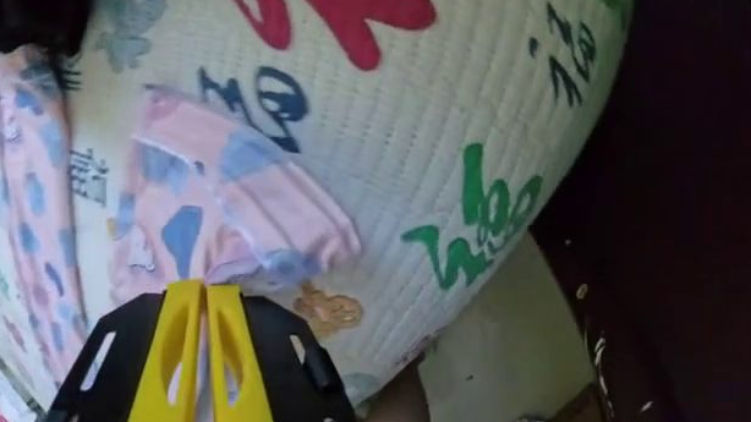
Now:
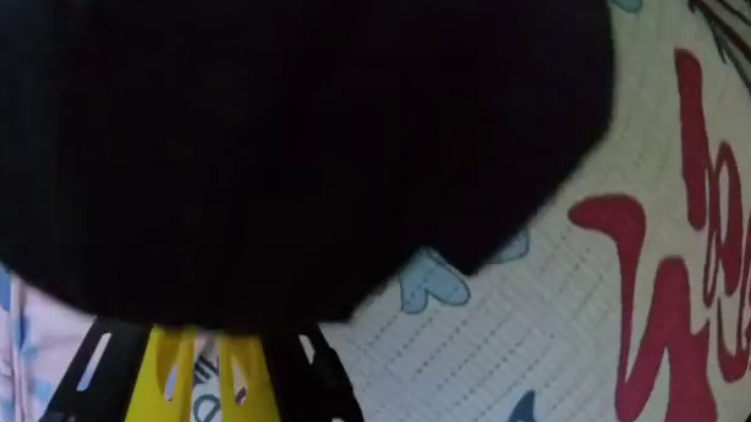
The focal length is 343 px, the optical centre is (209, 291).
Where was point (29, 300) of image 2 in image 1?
[18, 189]
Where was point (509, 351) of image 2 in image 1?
[182, 55]
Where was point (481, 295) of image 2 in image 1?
[157, 39]
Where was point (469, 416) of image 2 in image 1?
[184, 103]
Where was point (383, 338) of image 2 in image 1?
[133, 88]
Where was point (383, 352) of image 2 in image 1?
[136, 95]
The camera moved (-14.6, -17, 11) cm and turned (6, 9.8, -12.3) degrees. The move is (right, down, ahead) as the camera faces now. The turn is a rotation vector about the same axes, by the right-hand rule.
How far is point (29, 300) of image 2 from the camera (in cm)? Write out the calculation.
Same point in image 1: (18, 189)
Lens distortion: too large to triangulate
Depth by eye ~ 28.8 cm
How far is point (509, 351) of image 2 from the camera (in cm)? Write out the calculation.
Same point in image 1: (182, 55)
Lens distortion: too large to triangulate
Depth by eye ~ 10.8 cm
